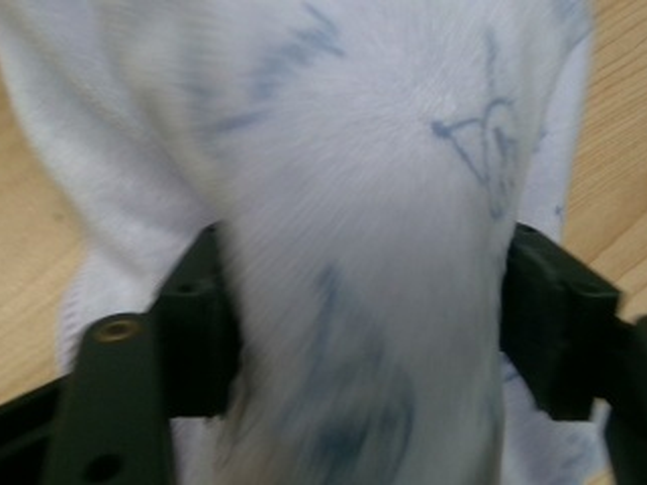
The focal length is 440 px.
Q1. Along the viewing direction, how far away is the surface at (593, 118)?
A1. approximately 173 millimeters

Q2. Which is the more distant of the surface at (7, 419) and the surface at (488, 152)?
A2. the surface at (488, 152)

Q3. Nearer to camera: the surface at (320, 429), or the surface at (643, 170)?
A3. the surface at (320, 429)

Q4. Distance to the surface at (308, 197) exceeds distance to the surface at (33, 427) by how much?
A4. approximately 22 millimeters

Q5. How far apart, point to point, are the surface at (308, 197) and the surface at (320, 429)?
A5. approximately 46 millimeters

